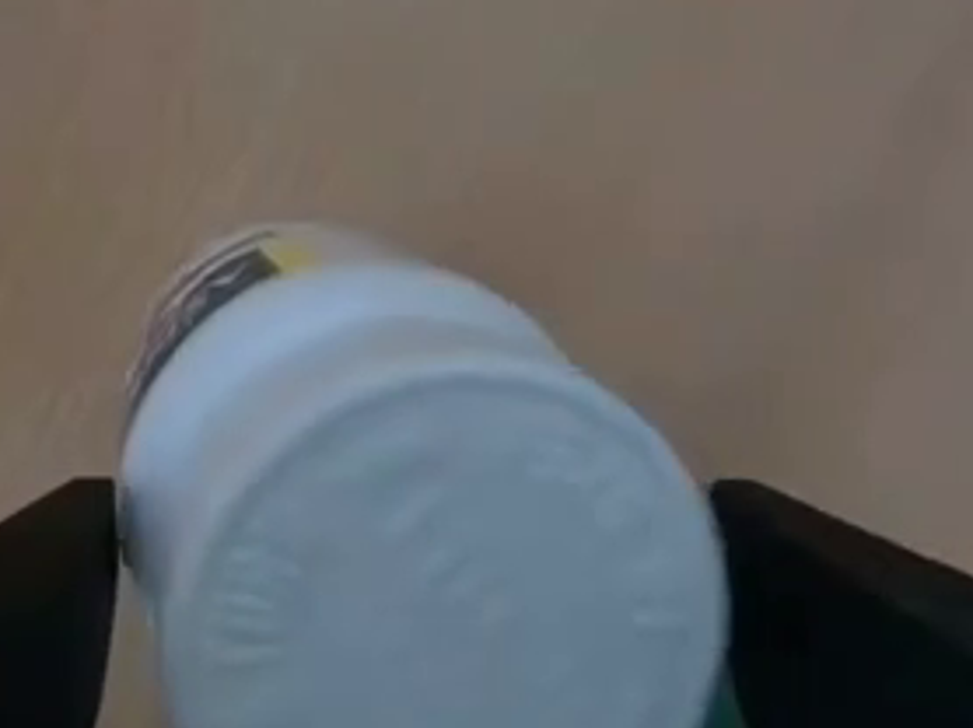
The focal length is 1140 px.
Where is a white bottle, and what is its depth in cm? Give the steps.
Position in the image: (421, 523)
Edge pixels: (156, 619), (692, 482)
Size in pixels = sqrt((692 - 156)^2 + (619 - 482)^2) = 553 px
True size ≈ 4.1 cm
Depth = focal length * true size / size in pixels = 1140 * 4.1 / 553 = 8.5 cm
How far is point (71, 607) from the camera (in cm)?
8.8
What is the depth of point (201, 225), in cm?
16.9
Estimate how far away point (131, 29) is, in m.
0.163
